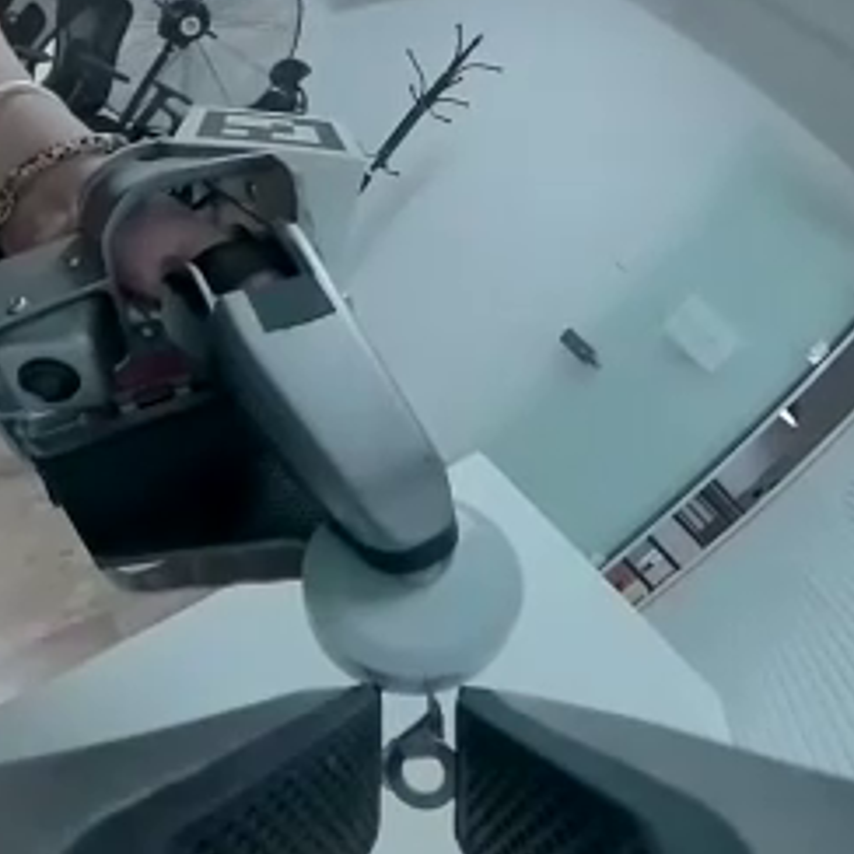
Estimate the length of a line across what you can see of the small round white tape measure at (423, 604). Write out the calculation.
Physical size ≈ 4.9 cm
Edge pixels: (311, 622), (522, 590)
Apparent size = √((522 - 311)² + (622 - 590)²) = 213 px
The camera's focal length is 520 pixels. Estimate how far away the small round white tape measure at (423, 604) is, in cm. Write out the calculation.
Depth = focal length × physical size / apparent size = 520 × 4.9 / 213 = 12.0 cm
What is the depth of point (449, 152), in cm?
240.4
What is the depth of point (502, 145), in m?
2.314
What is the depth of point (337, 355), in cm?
12.4
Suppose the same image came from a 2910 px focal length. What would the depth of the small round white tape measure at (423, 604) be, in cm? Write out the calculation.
Depth = focal length × physical size / apparent size = 2910 × 4.9 / 213 = 66.9 cm
